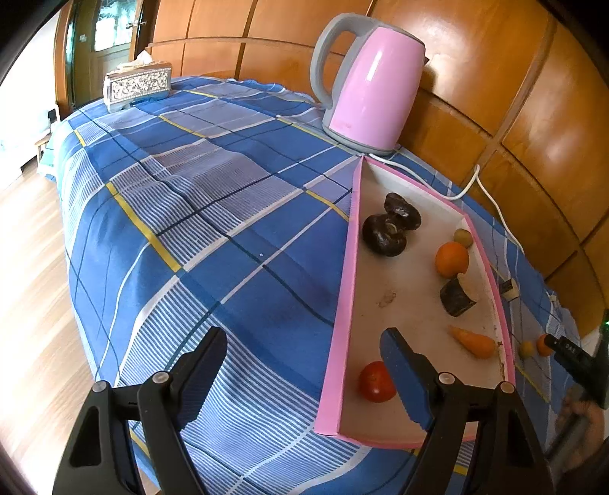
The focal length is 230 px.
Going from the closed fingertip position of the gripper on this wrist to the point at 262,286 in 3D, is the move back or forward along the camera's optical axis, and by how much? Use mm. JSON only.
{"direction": "forward", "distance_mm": 29}

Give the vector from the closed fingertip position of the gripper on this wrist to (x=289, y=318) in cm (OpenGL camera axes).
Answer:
(-0.9, -0.1, -2.4)

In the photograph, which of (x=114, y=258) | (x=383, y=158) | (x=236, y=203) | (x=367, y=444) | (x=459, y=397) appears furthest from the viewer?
(x=383, y=158)

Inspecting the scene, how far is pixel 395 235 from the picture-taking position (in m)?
0.195

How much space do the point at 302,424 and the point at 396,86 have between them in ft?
1.415

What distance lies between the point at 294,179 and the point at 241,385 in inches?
8.42

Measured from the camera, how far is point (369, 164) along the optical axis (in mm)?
278

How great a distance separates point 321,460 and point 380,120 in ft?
1.414

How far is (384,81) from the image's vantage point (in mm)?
263

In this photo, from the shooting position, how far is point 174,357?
0.126 metres

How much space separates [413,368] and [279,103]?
561 millimetres

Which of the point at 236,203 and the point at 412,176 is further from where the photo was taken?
the point at 412,176

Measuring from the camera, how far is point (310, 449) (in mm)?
112

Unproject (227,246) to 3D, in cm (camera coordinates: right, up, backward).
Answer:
(-5.7, 1.4, -17.2)

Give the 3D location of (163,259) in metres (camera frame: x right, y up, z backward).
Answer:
(-0.103, 0.004, -0.151)

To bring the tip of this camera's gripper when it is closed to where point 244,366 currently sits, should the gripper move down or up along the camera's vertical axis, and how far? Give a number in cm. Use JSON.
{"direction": "down", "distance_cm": 2.7}

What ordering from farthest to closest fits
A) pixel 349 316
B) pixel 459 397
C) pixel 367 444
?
pixel 349 316 > pixel 367 444 > pixel 459 397

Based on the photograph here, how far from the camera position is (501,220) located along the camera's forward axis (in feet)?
1.237

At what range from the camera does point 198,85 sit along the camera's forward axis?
1.565 feet

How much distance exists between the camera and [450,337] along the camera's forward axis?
0.573ft

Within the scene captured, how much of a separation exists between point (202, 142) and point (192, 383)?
30.9 centimetres

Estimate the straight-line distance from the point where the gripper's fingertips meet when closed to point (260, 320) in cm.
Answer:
3.2

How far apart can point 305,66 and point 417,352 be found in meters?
0.696

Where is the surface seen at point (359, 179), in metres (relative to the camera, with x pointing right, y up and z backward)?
(0.058, 0.088, -0.226)

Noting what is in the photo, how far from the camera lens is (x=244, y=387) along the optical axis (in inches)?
4.89

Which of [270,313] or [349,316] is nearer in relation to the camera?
[349,316]
